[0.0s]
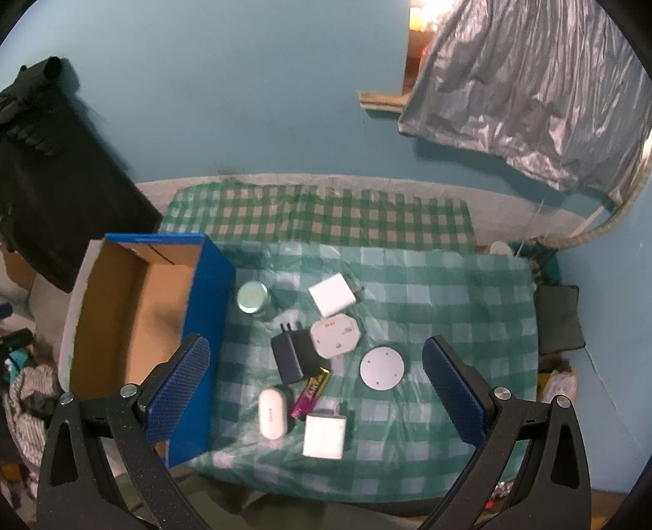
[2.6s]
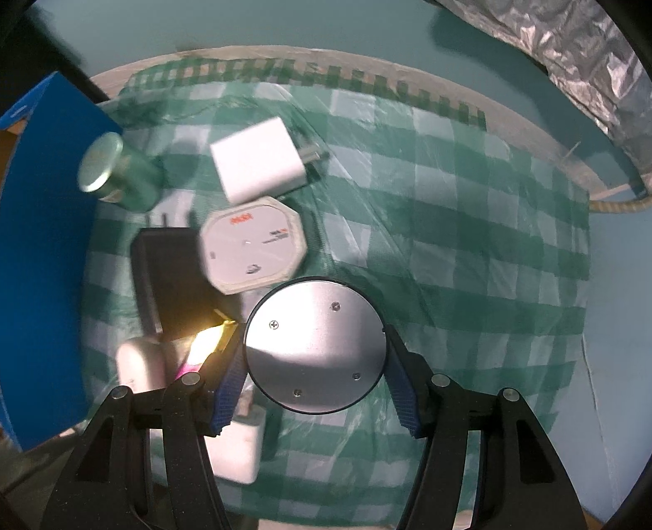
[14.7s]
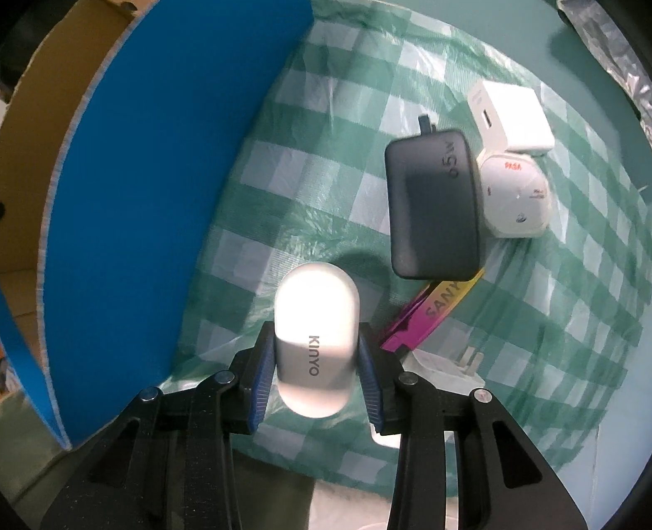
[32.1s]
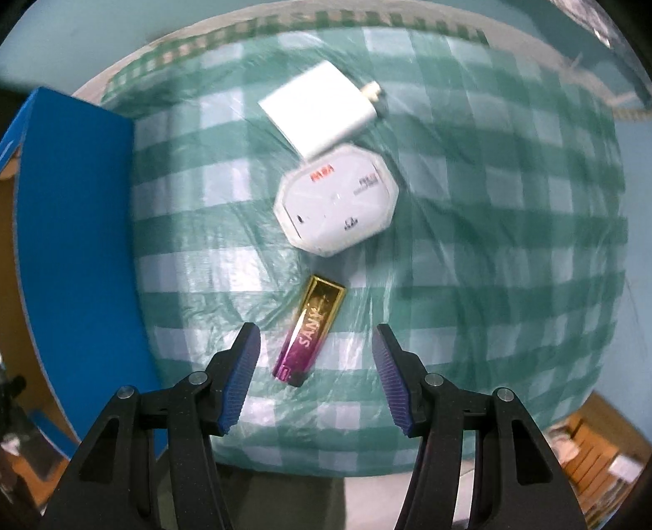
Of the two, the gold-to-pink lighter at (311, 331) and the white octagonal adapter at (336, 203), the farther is the gold-to-pink lighter.
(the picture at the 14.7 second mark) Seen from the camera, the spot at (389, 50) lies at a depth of 5 inches.
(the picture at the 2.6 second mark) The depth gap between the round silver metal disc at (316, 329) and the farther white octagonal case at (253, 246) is 2 inches.
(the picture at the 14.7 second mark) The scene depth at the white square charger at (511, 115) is 4 inches.
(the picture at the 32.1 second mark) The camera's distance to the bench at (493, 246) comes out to 6 inches.
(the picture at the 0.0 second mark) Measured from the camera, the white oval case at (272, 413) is 11 inches away.
